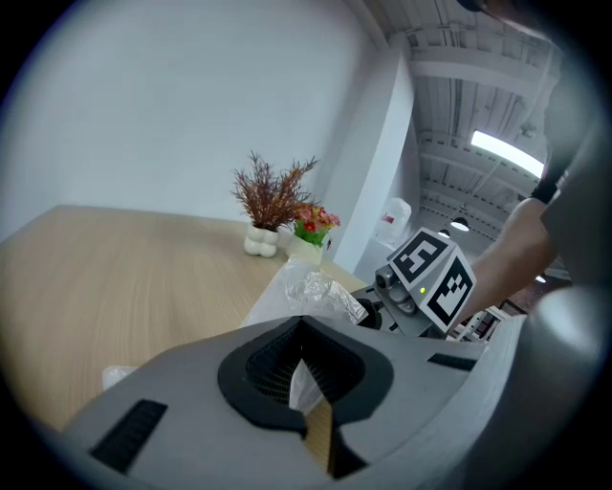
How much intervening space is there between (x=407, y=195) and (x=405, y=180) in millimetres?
588

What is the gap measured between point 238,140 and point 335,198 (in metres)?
0.677

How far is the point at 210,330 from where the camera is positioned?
151mm

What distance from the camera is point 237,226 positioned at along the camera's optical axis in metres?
0.588

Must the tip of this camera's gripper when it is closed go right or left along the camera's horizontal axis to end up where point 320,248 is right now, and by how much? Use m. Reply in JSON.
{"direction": "right", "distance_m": 0.043}

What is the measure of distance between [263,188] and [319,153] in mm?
683

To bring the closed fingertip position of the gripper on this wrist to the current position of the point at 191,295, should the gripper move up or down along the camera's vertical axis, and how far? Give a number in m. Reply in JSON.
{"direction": "down", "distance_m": 0.031}

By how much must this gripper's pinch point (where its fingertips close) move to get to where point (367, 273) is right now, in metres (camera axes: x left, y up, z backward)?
(-0.666, -0.283, -1.339)

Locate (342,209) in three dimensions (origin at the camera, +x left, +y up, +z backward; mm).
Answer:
(-253, 214, -921)

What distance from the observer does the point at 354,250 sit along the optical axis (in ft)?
3.697

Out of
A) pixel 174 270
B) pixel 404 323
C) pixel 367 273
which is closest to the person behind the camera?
pixel 404 323

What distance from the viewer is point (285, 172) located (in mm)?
737

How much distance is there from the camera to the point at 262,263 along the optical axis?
14.69 inches

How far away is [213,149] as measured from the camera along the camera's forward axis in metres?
0.465

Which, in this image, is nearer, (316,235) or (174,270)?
(174,270)

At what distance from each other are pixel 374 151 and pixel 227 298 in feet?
3.427

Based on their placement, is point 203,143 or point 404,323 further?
point 203,143

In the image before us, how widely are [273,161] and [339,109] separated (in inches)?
25.04

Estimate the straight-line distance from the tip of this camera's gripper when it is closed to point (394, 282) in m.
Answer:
0.104

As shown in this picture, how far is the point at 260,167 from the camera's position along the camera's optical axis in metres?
0.369

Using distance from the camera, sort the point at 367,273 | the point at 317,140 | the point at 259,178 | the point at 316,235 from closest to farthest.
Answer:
the point at 259,178 < the point at 316,235 < the point at 317,140 < the point at 367,273

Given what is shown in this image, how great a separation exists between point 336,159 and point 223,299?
1059mm

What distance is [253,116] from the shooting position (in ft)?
1.637

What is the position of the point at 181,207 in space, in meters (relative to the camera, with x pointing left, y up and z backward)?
(0.489, 0.137, -0.466)

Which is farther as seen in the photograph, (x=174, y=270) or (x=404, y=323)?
(x=174, y=270)

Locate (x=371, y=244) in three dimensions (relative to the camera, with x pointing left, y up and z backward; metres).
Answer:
(-0.697, -0.030, -1.422)

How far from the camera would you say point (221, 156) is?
497mm
